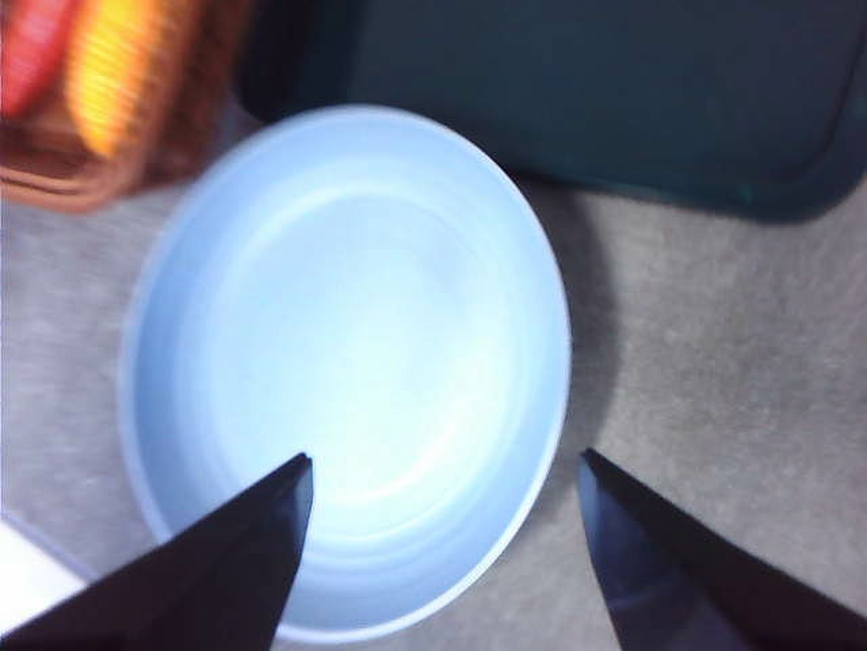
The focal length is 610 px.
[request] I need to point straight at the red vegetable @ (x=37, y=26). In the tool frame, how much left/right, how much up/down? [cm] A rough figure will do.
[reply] Left 21 cm; up 10 cm
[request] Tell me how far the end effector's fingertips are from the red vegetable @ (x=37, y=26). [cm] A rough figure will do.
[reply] 34 cm
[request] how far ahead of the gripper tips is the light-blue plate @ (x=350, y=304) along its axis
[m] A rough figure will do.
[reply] 0.14 m
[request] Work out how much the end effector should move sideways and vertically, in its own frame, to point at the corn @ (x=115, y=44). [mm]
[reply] Left 141 mm; up 89 mm
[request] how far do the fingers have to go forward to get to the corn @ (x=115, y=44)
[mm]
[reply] 183 mm
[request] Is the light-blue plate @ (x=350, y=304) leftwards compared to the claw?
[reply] Yes
